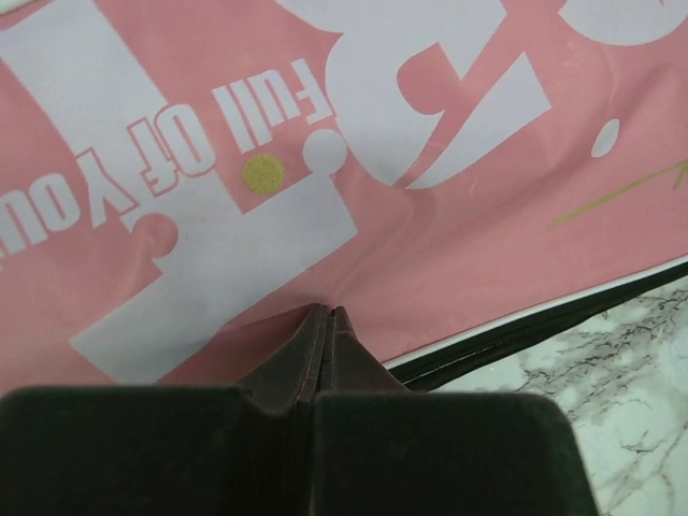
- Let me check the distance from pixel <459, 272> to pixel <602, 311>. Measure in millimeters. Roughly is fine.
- About 91 mm.
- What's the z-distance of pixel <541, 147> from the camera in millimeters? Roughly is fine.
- About 172 mm.
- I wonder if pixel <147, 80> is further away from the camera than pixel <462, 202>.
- No.
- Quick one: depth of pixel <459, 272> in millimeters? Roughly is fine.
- About 174 mm.
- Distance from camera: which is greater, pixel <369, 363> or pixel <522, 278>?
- Pixel <522, 278>.
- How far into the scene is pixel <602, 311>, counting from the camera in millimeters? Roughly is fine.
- About 210 mm.
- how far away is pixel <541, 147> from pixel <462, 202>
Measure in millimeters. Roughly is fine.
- About 42 mm.
